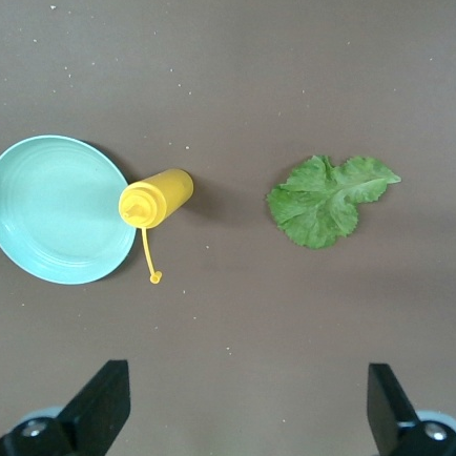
Question: fingertips to the lettuce leaf, forward component along the tool axis only?
Answer: It's 14.9 inches.

Question: fingertips to the yellow squeeze bottle, forward component along the tool axis only?
Answer: It's 9.2 inches.

Question: What planar nudge makes the fingers point straight at the yellow squeeze bottle?
Answer: Adjust 4.4 inches to the left and 2.2 inches up.

Question: To center the lettuce leaf on the gripper's axis, what sideways and vertical motion is required?
Answer: Move 2.3 inches to the right and 1.6 inches up.

